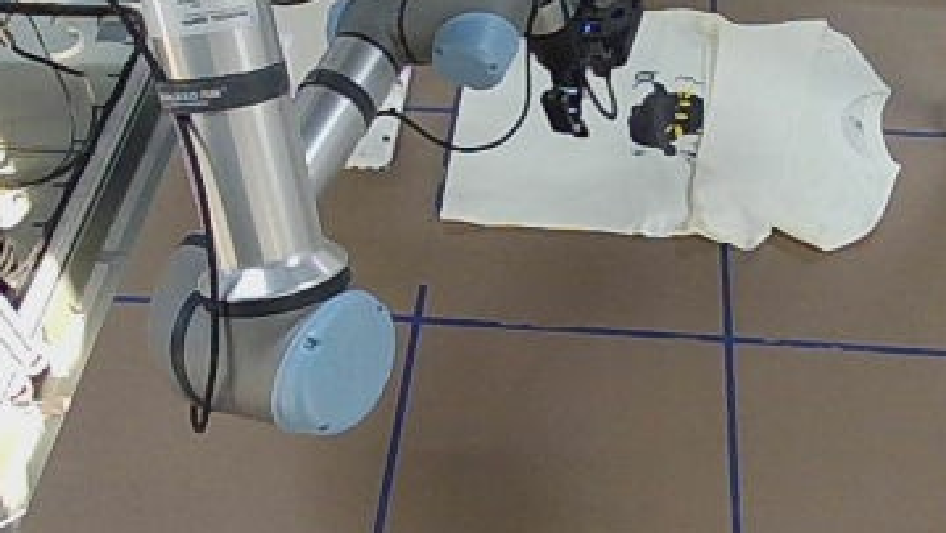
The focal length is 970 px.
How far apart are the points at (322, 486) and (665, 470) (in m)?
0.394
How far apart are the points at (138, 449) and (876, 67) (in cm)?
121.6
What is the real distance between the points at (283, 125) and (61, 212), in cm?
189.2
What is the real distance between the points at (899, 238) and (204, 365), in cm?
95.9
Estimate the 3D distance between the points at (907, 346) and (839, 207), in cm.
24.3
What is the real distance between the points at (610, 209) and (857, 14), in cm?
62.2
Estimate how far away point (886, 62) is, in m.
1.549
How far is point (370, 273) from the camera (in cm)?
129.4
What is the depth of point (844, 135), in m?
1.444
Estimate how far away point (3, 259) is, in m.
2.163
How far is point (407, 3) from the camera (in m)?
0.962
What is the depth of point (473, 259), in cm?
130.7
